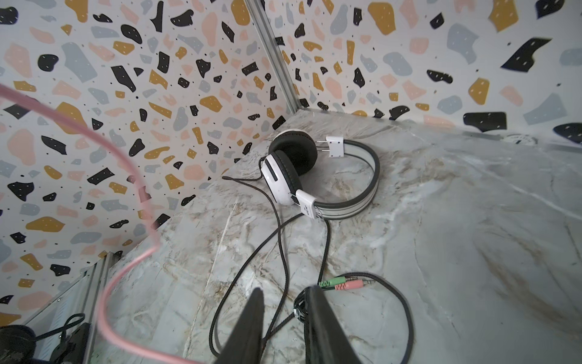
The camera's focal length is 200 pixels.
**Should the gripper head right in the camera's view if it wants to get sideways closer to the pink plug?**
yes

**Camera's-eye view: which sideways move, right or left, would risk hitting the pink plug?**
right

